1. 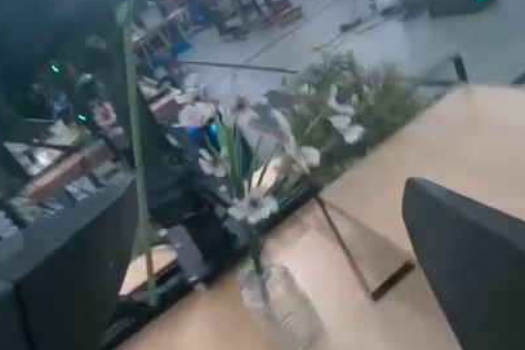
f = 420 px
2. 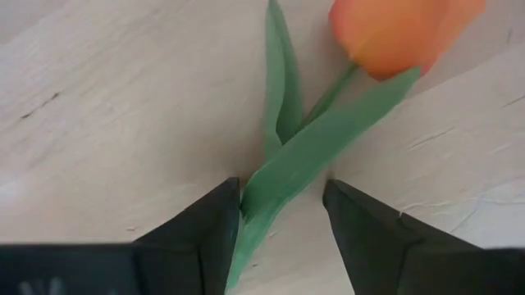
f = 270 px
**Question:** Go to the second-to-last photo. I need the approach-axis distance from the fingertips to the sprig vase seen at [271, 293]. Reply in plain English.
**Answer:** I'd say 24.1 cm.

